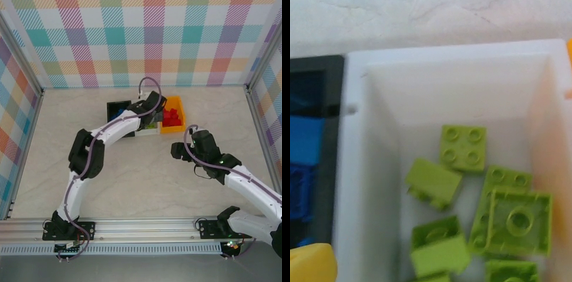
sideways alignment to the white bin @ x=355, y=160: Left: 2.2 inches.
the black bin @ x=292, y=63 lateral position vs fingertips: Left: 3.8 inches.
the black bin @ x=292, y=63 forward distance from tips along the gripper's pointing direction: 3.4 inches.
